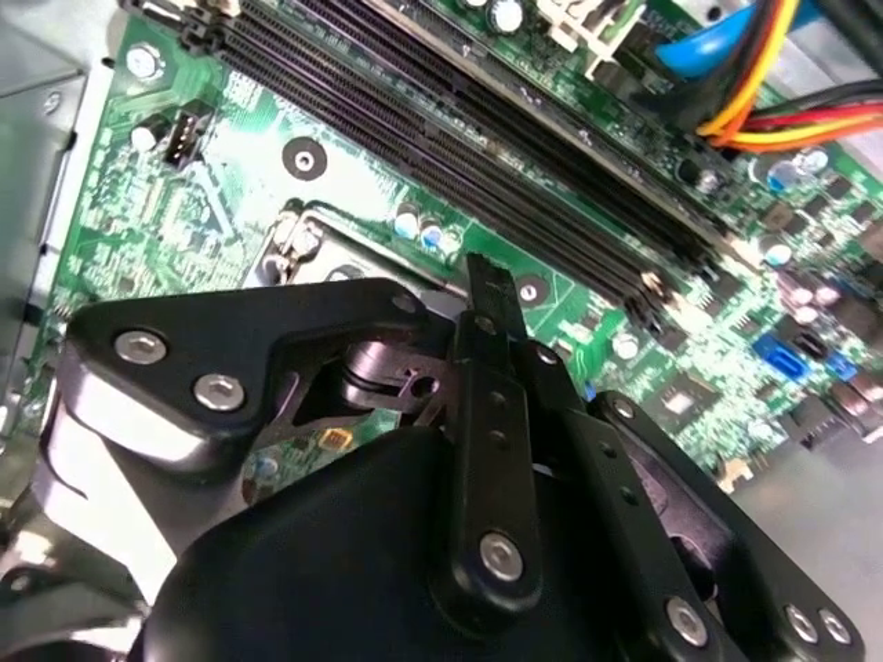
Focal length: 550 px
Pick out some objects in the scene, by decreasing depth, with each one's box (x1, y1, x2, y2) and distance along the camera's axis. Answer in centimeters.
blue connector: [826, 352, 858, 382], 17.3 cm
blue connector: [752, 334, 811, 381], 17.2 cm
green motherboard: [28, 0, 883, 490], 15.6 cm
black RAM slot: [221, 43, 640, 303], 13.6 cm
black RAM slot: [287, 0, 709, 263], 12.8 cm
black RAM slot: [237, 14, 651, 283], 12.7 cm
blue cable: [655, 0, 821, 79], 10.6 cm
yellow wire: [731, 116, 868, 145], 10.5 cm
red wire: [745, 103, 883, 130], 10.3 cm
yellow wire: [698, 0, 800, 135], 9.1 cm

